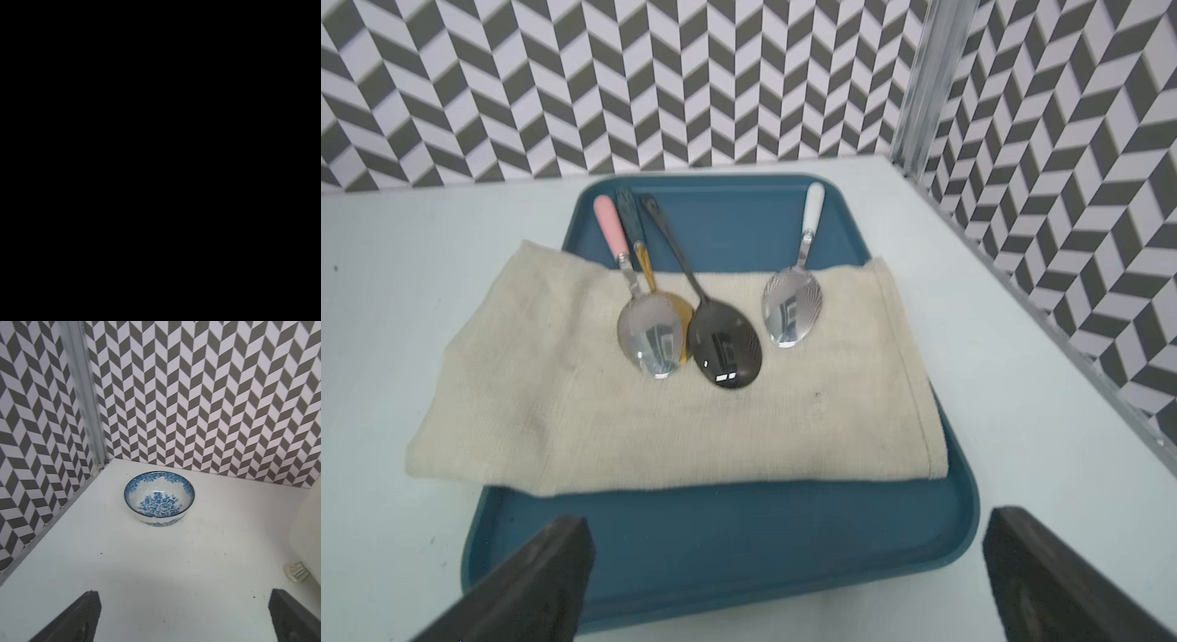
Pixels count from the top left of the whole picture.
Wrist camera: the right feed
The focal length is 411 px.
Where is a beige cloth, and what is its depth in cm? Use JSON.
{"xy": [684, 414], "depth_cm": 21.0}
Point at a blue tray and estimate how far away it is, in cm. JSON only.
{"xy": [716, 544], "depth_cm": 17.7}
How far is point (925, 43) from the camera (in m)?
0.419
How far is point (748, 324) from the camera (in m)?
0.254
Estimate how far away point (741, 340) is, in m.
0.246
